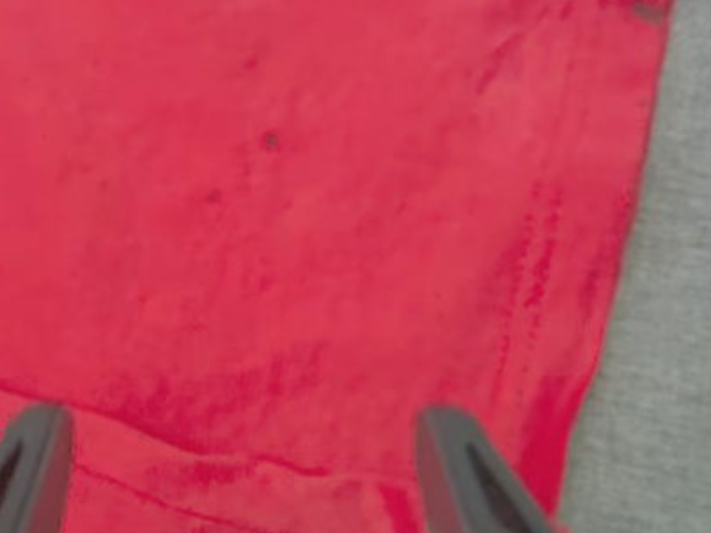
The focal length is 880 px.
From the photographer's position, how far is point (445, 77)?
206 mm

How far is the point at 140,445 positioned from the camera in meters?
0.156

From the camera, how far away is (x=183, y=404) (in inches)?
6.49

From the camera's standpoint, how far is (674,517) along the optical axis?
153 mm

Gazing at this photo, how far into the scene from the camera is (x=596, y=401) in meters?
0.165

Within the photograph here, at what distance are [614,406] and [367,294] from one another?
0.050 m

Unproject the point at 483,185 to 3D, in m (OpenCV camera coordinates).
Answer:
(0.025, -0.016, 0.188)

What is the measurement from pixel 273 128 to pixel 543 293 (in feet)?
0.230

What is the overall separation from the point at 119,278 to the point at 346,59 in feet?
0.244

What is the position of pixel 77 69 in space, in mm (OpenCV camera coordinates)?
(-69, -49, 216)

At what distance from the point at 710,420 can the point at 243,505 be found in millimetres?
84

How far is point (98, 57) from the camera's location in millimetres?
217

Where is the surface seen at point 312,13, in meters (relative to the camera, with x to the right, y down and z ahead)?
(-0.011, -0.060, 0.219)

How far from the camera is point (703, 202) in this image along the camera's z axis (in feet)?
0.613

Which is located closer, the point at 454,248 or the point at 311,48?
the point at 454,248

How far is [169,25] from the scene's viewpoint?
0.719ft

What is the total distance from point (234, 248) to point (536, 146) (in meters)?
0.066

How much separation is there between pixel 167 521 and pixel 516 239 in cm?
8.7

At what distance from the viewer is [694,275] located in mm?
178
